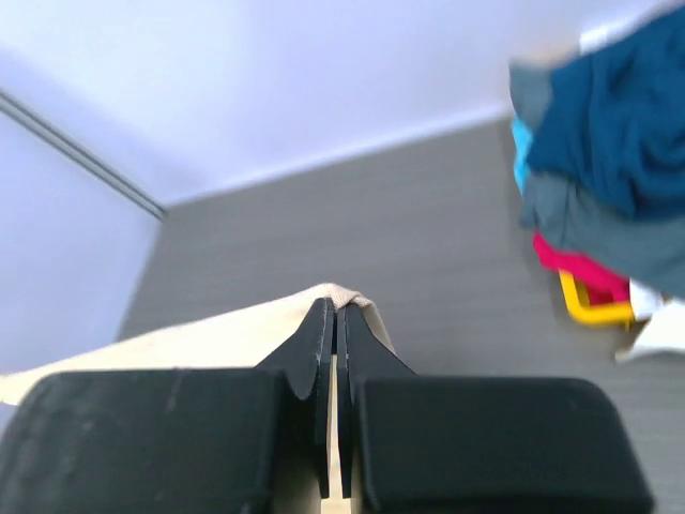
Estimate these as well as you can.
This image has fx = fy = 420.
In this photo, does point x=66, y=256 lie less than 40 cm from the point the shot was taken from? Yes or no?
No
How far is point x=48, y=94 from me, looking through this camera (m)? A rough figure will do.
Looks like 0.77 m.
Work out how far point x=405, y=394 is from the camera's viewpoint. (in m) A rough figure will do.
It's 0.03 m away.
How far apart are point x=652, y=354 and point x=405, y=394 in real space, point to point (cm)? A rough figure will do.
Estimated: 49 cm.
